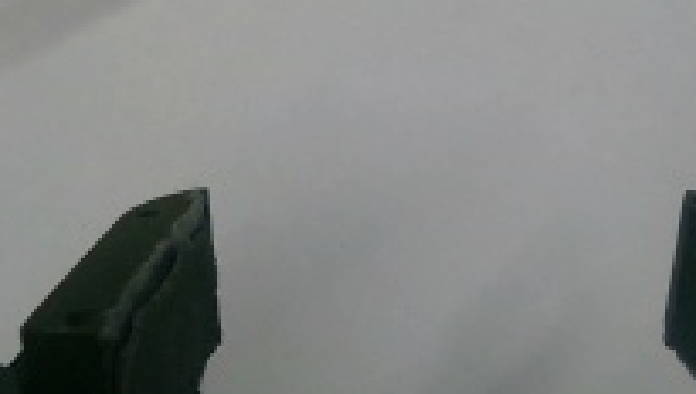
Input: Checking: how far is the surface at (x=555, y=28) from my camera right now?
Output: 0.219m
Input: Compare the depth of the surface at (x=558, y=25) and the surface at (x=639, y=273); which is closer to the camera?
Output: The surface at (x=639, y=273)
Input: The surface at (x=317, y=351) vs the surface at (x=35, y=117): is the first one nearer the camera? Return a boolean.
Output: True
